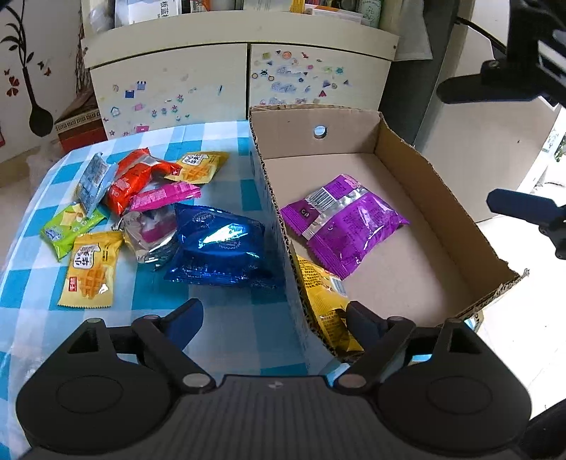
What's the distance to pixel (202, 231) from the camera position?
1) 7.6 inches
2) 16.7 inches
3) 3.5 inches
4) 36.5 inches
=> 1
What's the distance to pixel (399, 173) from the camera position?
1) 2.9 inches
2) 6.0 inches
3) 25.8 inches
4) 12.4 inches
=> 4
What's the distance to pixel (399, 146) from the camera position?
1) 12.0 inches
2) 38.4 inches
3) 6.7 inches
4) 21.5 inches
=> 1
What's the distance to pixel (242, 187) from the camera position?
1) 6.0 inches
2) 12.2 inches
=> 2
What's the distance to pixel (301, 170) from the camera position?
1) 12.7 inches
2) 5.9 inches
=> 1
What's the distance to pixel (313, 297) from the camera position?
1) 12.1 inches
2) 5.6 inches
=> 2
